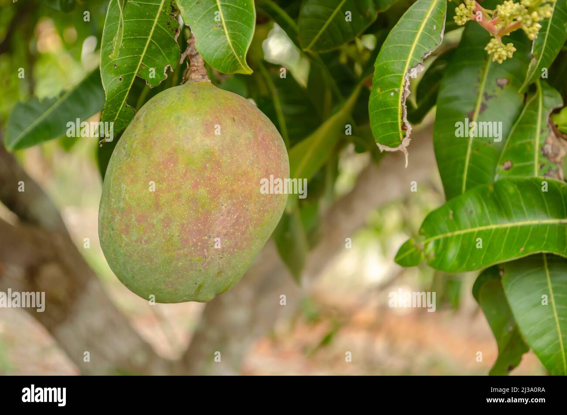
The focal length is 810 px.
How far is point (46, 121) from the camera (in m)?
0.54
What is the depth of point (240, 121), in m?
0.42
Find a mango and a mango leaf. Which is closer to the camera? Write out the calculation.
Mango: at (190, 194), depth ~ 40.3 cm
Mango leaf: at (476, 105), depth ~ 49.1 cm
Comparison: 40.3 < 49.1
Closer to the camera: mango
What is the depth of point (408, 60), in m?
0.42
